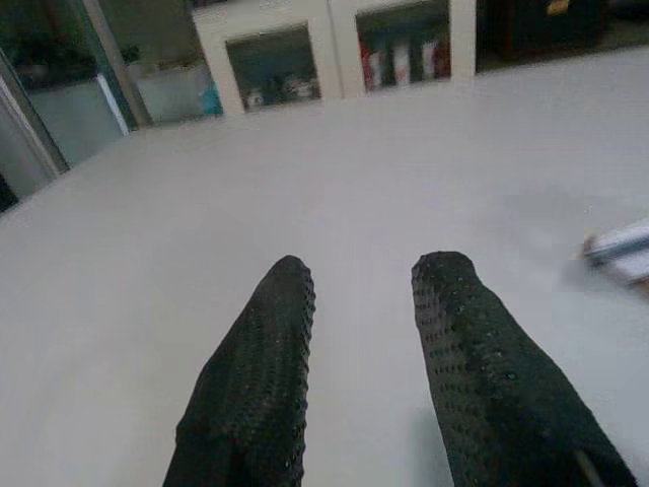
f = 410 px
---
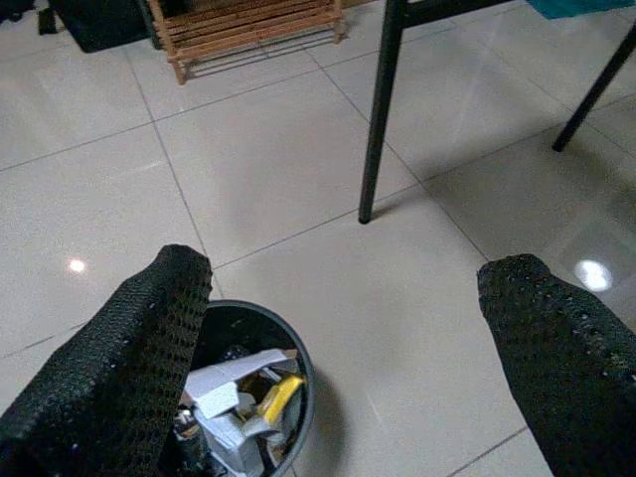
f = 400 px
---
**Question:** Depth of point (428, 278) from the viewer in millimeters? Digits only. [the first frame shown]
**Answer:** 85

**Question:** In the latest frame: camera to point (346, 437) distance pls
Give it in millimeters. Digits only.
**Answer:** 660

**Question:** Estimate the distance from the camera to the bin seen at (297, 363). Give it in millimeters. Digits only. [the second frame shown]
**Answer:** 529

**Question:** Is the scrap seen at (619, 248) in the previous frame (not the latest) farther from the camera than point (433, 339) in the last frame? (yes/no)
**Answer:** no

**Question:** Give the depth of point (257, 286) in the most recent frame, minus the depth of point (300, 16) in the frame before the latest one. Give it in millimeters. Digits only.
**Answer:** -147

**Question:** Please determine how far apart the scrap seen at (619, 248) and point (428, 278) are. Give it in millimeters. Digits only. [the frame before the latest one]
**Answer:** 236

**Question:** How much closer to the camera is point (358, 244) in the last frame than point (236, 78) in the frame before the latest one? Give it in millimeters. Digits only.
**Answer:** 201

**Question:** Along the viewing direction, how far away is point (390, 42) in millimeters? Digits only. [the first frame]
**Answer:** 1041

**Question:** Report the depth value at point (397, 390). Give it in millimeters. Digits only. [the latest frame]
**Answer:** 699

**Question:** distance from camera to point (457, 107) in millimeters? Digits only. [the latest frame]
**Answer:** 1055

